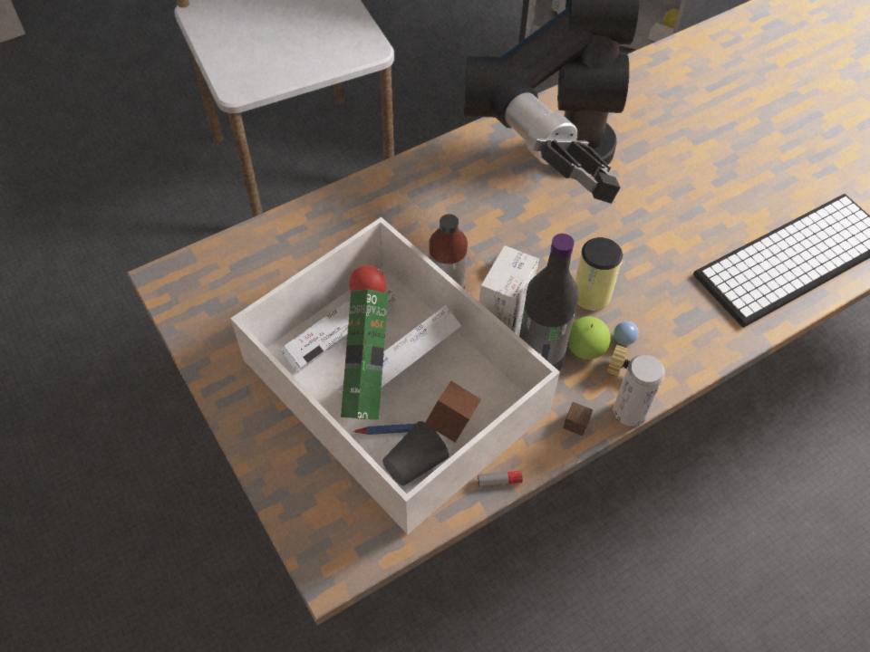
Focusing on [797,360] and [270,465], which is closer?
[270,465]

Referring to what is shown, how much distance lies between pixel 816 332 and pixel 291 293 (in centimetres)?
146.2

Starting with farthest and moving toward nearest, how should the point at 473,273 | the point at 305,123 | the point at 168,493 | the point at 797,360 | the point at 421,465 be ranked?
the point at 305,123
the point at 797,360
the point at 168,493
the point at 473,273
the point at 421,465

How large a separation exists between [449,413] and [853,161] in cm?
99.6

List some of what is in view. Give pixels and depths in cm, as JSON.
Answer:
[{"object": "battery", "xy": [499, 478], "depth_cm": 134.2}, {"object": "bottle", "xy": [551, 304], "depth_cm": 129.7}]

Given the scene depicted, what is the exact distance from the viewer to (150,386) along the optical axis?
7.143 feet

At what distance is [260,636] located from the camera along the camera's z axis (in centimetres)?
185.3

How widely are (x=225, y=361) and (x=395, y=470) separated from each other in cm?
35.9

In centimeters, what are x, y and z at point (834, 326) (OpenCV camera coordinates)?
(101.0, 0.1, 229.6)

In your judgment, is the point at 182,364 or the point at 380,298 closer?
the point at 380,298

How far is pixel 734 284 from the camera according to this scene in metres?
1.547

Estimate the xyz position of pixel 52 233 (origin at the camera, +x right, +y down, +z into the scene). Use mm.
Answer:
(-1028, -249, 2437)

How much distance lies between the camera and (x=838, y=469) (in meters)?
2.075

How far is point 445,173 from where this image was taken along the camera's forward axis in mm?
1707

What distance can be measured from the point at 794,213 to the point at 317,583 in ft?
3.518

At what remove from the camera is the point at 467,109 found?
5.132ft

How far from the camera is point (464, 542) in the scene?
1968 millimetres

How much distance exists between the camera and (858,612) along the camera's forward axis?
1.893 meters
